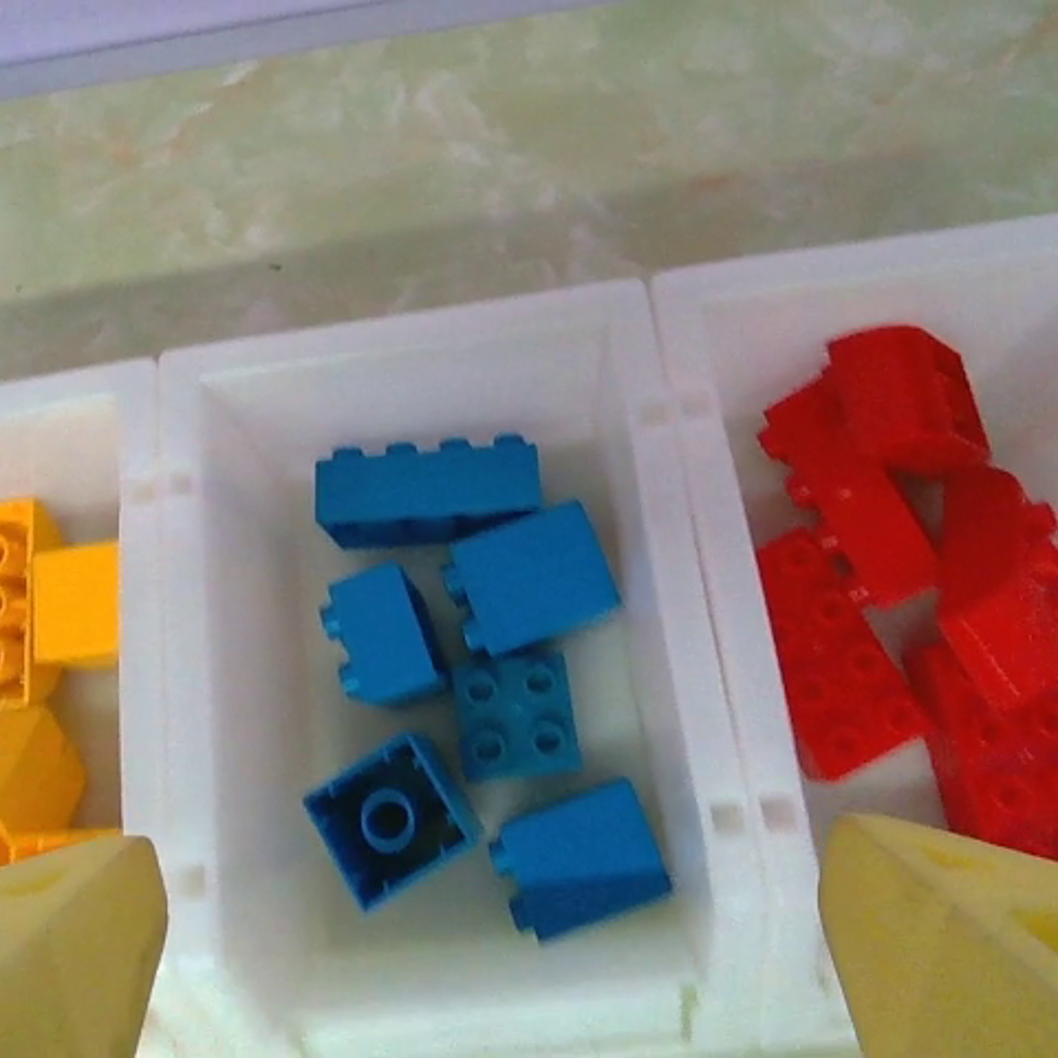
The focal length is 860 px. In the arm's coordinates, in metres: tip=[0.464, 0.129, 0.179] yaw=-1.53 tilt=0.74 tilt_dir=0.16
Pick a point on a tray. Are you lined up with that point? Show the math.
Tray: pixel (688, 662)
Going straight down, the gripper lands at: (549, 821)
Gap right in the picture ≈ 0.033 m
Gap up in the picture ≈ 0.034 m
Picture right, in the arm's axes = (cos(yaw), sin(yaw)) = (cos(-1.53), sin(-1.53)) = (0.041, -0.999)
Picture up, in the arm's axes = (-sin(yaw), cos(yaw)) = (0.999, 0.041)
Move = gap right × picture right + gap up × picture up = 0.033 × (0.041, -0.999) + 0.034 × (0.999, 0.041) = (0.035, -0.032) m
Target = tip + move = (0.464, 0.129) + (0.035, -0.032) = (0.499, 0.097) m
Distance to move = √(0.035² + (-0.032)²) = 0.047 m
Lined up (within 0.02 m)? 0.047 ≥ 0.02, so no
